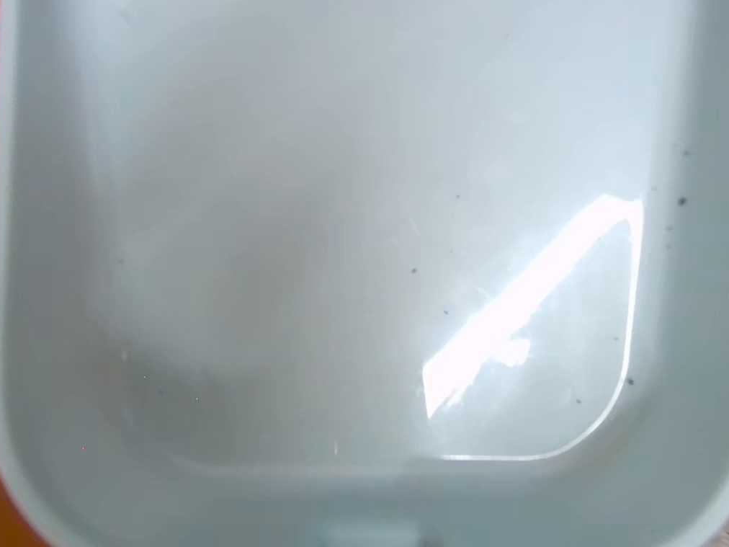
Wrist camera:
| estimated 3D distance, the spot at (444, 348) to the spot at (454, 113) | 4.3 cm. |
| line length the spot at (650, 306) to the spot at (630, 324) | 0.5 cm. |
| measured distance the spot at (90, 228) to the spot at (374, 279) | 5.5 cm. |
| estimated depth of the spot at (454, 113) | 9.5 cm. |
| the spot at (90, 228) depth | 9.5 cm. |
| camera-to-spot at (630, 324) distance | 9.3 cm. |
